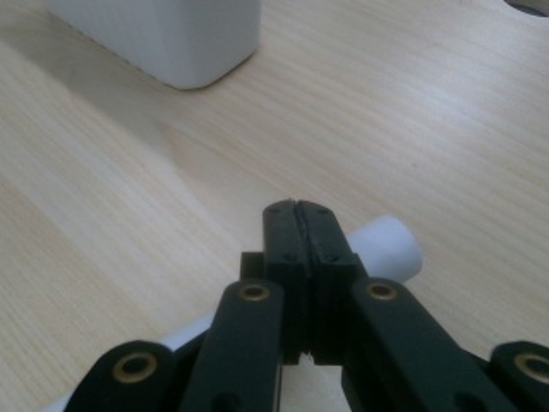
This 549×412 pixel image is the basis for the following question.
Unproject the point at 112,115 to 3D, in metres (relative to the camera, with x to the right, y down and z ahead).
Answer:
(-0.085, -0.047, 0.192)

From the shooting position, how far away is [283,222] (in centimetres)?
9.4

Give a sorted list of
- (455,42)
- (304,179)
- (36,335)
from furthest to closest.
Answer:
(455,42) → (304,179) → (36,335)

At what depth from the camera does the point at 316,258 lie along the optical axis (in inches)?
3.14

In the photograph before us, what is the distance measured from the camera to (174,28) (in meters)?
0.167

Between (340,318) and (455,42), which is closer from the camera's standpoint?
(340,318)

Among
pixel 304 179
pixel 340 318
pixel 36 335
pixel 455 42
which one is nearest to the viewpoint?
pixel 340 318

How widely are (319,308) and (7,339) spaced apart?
0.125 meters

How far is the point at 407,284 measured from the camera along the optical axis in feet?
0.498

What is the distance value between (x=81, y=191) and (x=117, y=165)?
0.020m

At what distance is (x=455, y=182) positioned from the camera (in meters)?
0.180

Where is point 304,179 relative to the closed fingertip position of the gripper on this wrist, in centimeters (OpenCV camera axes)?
(1.0, -1.9, 6.4)

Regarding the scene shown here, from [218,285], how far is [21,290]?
7.8 cm

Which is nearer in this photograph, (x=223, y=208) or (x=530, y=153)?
(x=223, y=208)

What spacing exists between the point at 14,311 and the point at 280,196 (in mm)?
117

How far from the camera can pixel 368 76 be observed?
0.217 meters

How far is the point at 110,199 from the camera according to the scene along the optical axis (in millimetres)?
166

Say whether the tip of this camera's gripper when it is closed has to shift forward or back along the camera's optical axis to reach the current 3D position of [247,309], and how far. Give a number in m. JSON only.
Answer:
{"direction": "back", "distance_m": 0.047}

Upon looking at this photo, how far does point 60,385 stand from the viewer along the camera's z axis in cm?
12.7

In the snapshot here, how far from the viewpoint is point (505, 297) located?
0.494ft

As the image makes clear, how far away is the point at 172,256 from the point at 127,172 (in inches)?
1.99

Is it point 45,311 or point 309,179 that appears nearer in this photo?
point 45,311

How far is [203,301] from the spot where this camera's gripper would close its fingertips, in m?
0.055

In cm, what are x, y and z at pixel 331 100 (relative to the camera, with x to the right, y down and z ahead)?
(3.1, -5.8, 20.5)

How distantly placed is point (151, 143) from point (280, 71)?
0.283ft

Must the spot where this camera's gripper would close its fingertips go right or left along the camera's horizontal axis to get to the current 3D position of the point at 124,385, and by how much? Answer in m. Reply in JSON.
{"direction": "left", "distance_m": 0.026}

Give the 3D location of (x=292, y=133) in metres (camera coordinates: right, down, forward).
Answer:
(0.009, -0.037, 0.192)
